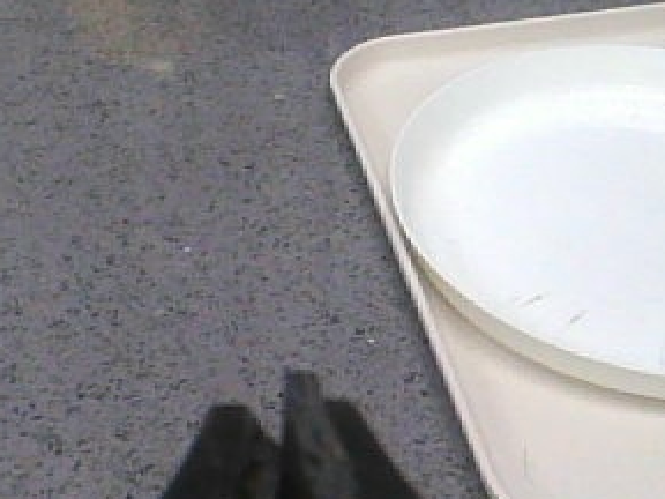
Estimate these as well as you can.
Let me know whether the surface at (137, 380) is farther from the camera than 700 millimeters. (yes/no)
no

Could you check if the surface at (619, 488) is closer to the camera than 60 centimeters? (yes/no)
yes

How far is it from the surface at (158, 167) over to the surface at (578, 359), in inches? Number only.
7.2

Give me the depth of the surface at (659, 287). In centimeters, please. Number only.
38.7

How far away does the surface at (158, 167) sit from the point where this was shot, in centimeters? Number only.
44.3

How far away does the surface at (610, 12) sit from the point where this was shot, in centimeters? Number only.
51.4

